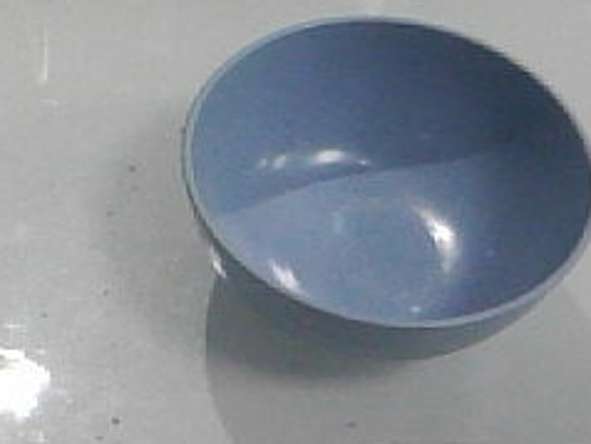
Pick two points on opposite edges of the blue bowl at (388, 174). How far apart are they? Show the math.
Actual size ≈ 13.3 cm
Edges: (193, 107), (579, 252)
Size in pixels = √((579 − 193)² + (252 − 107)²) = 412 px
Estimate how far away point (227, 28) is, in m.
0.518
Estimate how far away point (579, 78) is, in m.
0.499
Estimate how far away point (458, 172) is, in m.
0.449
